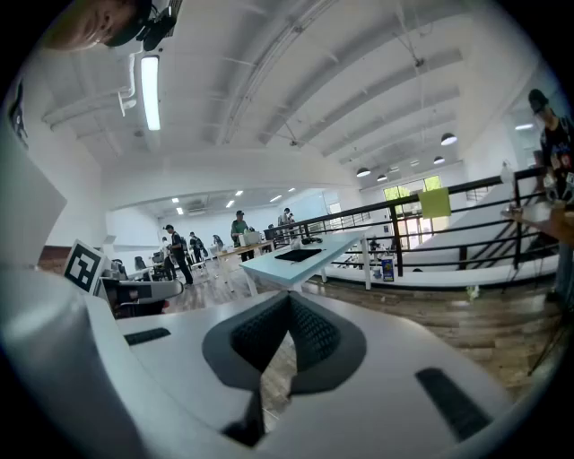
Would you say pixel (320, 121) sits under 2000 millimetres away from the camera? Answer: no
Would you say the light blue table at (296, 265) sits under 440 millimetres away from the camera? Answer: no
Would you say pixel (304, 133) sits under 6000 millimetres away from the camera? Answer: yes
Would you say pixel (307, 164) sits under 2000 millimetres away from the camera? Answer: no
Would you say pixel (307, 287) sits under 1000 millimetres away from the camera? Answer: no
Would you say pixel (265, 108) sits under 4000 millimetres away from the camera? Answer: yes
